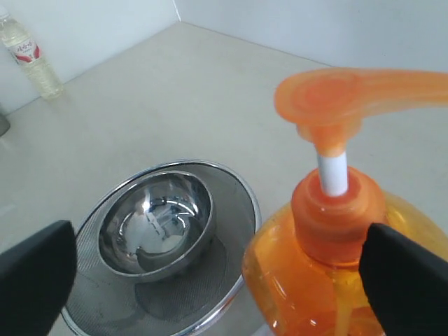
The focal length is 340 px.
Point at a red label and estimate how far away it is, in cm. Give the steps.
Pixel: (32, 56)
Endpoints: (21, 43), (30, 62)
Apparent span = sqrt((30 - 21)^2 + (62 - 43)^2) = 21 px
Real span: about 4.7 cm
Distance = focal length * real span / apparent span = 340 * 4.7 / 21 = 76.1 cm
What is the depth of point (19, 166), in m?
0.699
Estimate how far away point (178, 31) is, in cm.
105.9
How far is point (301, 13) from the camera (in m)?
0.661
